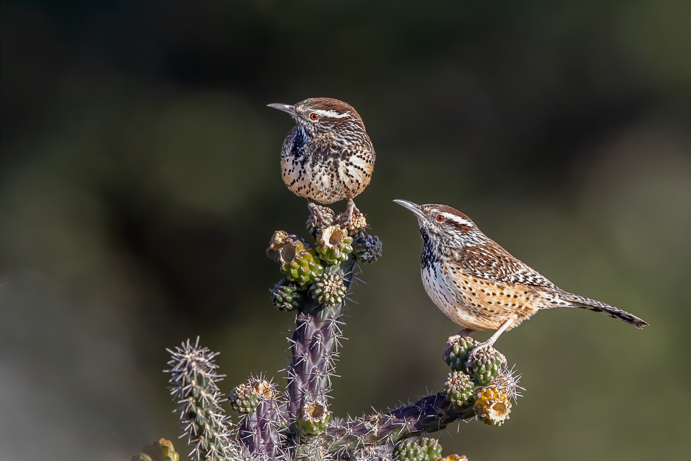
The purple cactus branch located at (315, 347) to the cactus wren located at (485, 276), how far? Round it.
The vector from the purple cactus branch located at (315, 347) to the cactus wren located at (485, 276) has a length of 12 centimetres.
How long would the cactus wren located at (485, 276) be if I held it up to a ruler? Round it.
The physical length of the cactus wren located at (485, 276) comes to roughly 19 centimetres.
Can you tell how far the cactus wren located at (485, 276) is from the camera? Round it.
The distance between the lens and the cactus wren located at (485, 276) is 50 centimetres.
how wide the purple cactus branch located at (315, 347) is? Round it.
The span of the purple cactus branch located at (315, 347) from edge to edge is 3 centimetres.
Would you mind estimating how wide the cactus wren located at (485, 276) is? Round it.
The width of the cactus wren located at (485, 276) is 6 centimetres.
